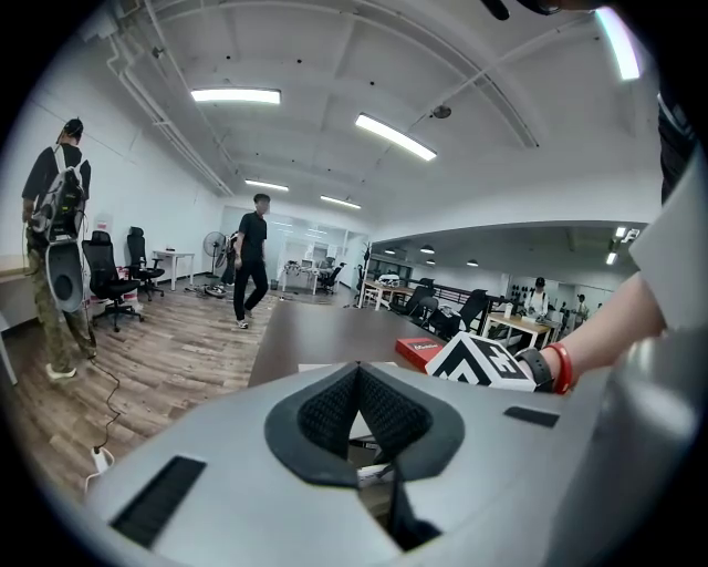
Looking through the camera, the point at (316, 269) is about fifteen feet away.
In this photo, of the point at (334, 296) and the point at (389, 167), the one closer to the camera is the point at (389, 167).
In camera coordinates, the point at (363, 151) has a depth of ten feet.
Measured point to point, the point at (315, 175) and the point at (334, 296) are twelve feet apart.
